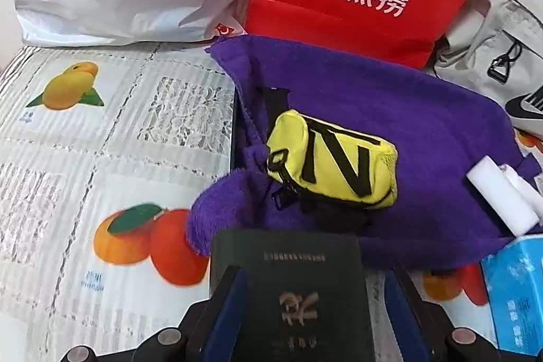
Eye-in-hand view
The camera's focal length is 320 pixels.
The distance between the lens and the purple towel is 355mm.
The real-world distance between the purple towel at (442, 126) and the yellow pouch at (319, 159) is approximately 191mm.
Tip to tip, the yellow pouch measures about 105mm.
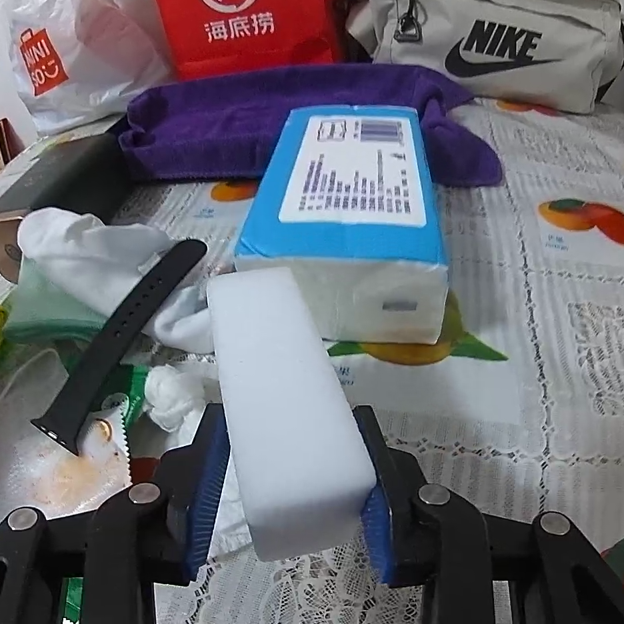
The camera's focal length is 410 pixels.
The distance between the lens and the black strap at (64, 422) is 159mm.
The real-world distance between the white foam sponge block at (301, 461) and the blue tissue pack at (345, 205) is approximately 121mm.
